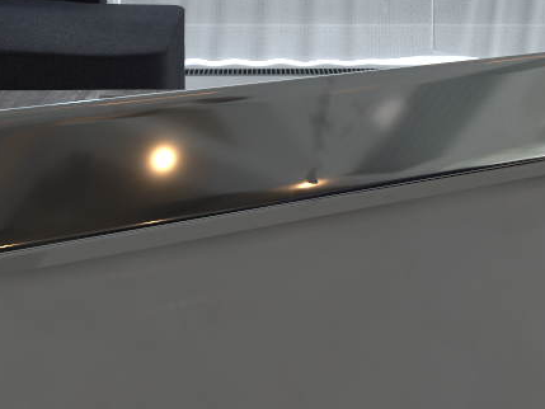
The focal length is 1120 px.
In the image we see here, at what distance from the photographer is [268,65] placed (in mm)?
4005

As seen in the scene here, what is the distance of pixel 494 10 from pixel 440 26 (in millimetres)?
206

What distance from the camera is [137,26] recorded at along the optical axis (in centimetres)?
289

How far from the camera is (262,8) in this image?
394cm

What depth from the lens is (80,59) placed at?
101 inches

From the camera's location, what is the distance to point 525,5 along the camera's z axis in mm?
3960

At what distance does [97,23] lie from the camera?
2.89 meters

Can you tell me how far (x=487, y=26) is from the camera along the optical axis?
13.1 feet

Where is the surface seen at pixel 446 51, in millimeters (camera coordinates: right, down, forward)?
(631, -548, 4027)

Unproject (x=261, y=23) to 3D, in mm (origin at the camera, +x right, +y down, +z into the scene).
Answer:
(-44, -637, 3961)

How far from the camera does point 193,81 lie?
12.2 feet

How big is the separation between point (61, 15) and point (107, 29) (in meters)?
0.17

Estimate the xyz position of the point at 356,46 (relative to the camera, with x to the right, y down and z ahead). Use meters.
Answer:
(0.30, -0.56, 4.01)

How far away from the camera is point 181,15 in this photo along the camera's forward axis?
315 cm
